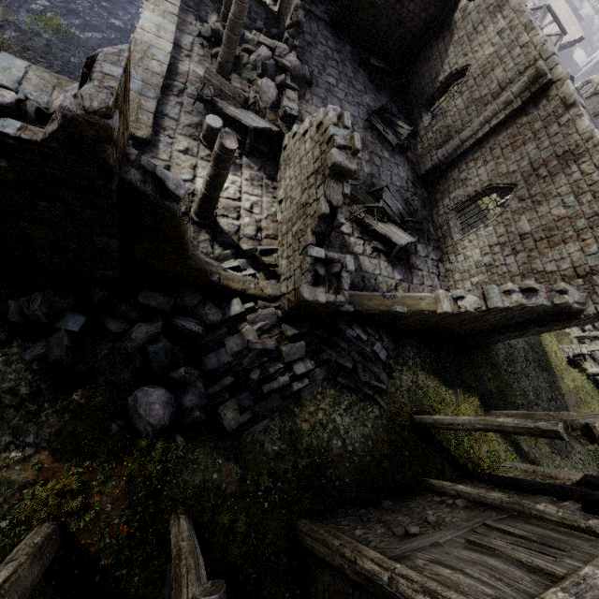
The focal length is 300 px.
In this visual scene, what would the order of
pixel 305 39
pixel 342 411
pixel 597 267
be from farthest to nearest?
pixel 305 39
pixel 597 267
pixel 342 411

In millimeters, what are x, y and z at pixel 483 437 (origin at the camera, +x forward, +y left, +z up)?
(12539, -7700, -5780)

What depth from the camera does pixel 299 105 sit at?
581 inches

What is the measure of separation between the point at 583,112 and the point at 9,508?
20419mm

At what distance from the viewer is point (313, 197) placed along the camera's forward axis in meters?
9.00

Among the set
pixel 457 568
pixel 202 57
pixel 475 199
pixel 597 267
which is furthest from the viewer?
pixel 475 199

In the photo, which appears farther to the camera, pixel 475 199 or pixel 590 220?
pixel 475 199

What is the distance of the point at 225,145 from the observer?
7.28 metres

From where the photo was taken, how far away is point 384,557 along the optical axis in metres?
5.50

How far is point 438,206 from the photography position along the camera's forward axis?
16.8 meters

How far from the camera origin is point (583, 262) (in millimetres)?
10719

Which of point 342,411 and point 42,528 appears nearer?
point 42,528

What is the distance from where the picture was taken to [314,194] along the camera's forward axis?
8.92 m

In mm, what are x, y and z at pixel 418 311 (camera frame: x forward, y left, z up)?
(10734, -4277, -419)

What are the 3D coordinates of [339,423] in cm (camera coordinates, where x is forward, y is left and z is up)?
(949, -126, -393)

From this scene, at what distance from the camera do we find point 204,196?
28.9 feet

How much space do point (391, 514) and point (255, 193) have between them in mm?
11243

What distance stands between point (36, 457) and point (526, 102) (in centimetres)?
2048

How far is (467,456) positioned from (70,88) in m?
15.2

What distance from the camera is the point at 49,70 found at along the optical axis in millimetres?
8977

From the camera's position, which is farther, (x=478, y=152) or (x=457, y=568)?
(x=478, y=152)

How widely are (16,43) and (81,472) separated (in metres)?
12.7

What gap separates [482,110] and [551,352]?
572 inches
